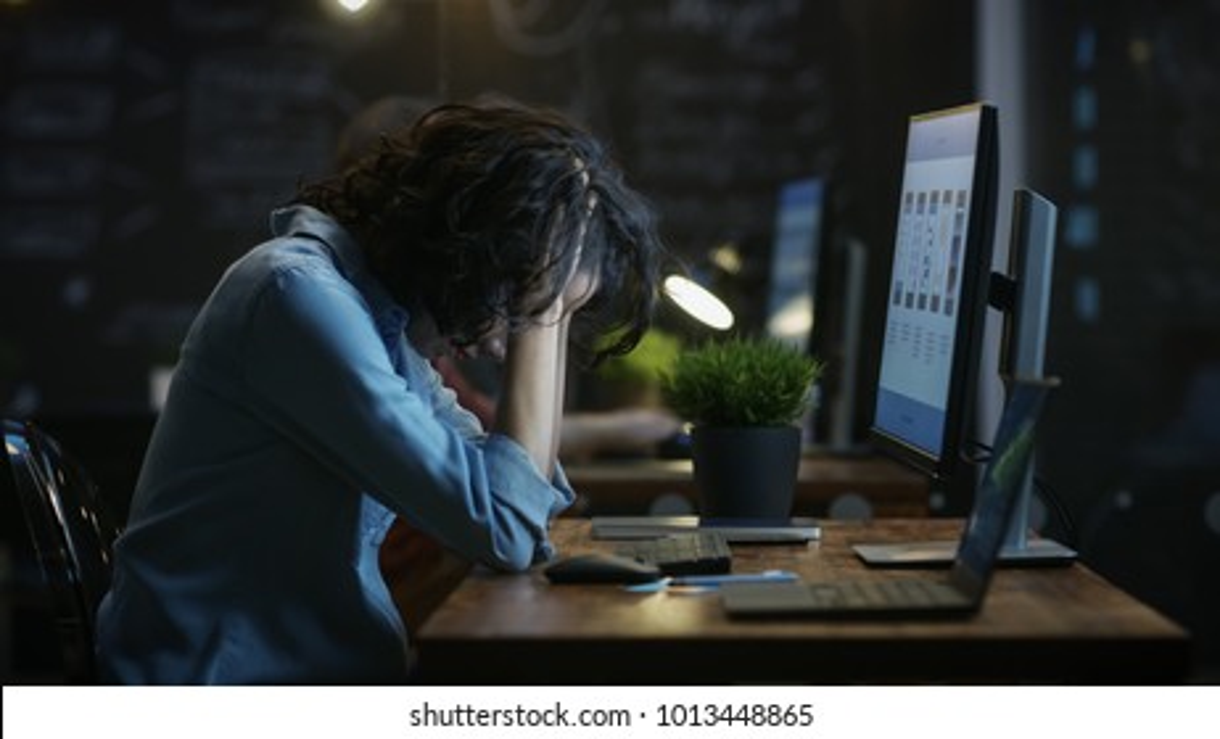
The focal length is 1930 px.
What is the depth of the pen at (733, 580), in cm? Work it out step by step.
Edge pixels: (667, 584), (797, 575)
Physical size across the line of sight ≈ 12.4 cm
Size in the image = √((797 − 667)² + (584 − 575)²) = 130 px
Depth = focal length × physical size ÷ size in the image = 1930 × 12.4 ÷ 130 = 184.1 cm
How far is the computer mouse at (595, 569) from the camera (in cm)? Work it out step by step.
Edge pixels: (544, 571), (661, 572)
Physical size across the line of sight ≈ 11.1 cm
Size in the image = √((661 − 544)² + (572 − 571)²) = 117 px
Depth = focal length × physical size ÷ size in the image = 1930 × 11.1 ÷ 117 = 183.1 cm
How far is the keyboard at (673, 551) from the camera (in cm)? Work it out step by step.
Edge pixels: (614, 552), (730, 548)
Physical size across the line of sight ≈ 11.6 cm
Size in the image = √((730 − 614)² + (552 − 548)²) = 116 px
Depth = focal length × physical size ÷ size in the image = 1930 × 11.6 ÷ 116 = 193.0 cm
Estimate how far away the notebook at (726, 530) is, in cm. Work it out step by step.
Edge pixels: (591, 526), (822, 532)
Physical size across the line of sight ≈ 27.1 cm
Size in the image = √((822 − 591)² + (532 − 526)²) = 231 px
Depth = focal length × physical size ÷ size in the image = 1930 × 27.1 ÷ 231 = 226.4 cm
